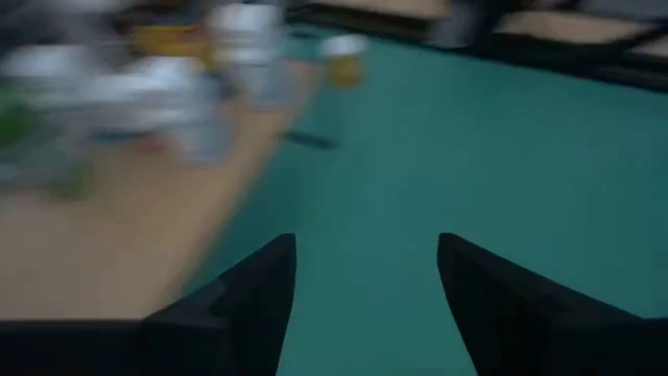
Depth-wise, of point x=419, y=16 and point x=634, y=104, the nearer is point x=634, y=104.
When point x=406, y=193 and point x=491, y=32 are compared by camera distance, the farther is point x=491, y=32.
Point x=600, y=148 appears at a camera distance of 0.46 m.
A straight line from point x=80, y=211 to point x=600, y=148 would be 0.61 m long.
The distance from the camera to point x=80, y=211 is 0.29 m.
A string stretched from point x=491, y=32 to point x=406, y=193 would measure 0.32 m.
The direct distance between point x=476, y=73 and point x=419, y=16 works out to 0.17 m.
